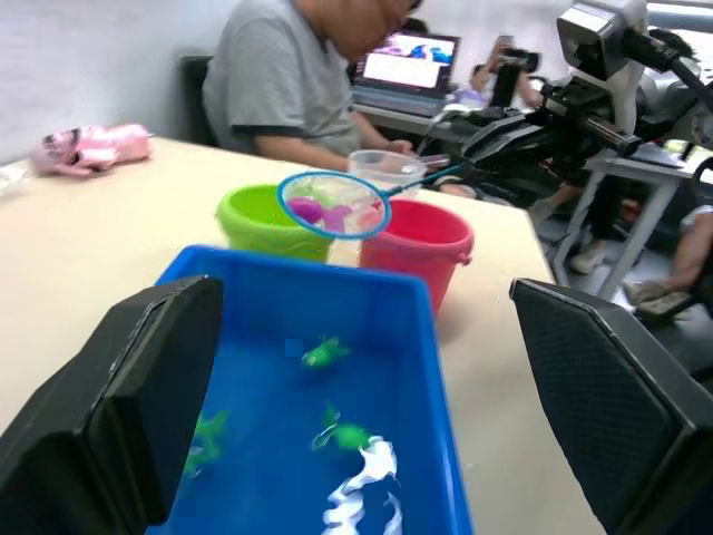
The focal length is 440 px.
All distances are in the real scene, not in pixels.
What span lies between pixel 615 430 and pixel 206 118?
3.792ft

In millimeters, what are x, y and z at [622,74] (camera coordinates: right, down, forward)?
(181, -130, 287)

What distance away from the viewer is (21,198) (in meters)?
0.559

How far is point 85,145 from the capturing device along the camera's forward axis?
630 millimetres

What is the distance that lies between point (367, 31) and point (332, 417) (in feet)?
2.915

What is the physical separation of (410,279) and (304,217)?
0.310 feet

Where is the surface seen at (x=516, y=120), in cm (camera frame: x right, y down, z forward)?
(12.0, -10.7, 31.5)

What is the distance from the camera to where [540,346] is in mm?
85

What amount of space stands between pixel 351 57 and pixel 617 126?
0.830 meters

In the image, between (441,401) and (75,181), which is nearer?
(441,401)

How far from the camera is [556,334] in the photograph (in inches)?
3.08

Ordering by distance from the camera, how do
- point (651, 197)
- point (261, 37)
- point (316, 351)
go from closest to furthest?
point (316, 351) → point (261, 37) → point (651, 197)

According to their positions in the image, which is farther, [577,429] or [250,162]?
[250,162]

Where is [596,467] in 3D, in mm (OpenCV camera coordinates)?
(39, 31, 68)

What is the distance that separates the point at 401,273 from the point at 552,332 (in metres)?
0.290

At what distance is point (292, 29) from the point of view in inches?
35.51

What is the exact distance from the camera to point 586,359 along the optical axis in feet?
0.226

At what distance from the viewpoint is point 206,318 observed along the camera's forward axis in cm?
8.4

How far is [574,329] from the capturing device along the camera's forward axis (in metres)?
0.072

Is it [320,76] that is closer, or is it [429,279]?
[429,279]

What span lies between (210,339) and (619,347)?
0.071 metres

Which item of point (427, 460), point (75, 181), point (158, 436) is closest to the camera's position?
point (158, 436)

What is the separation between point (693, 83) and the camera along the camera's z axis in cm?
26.3
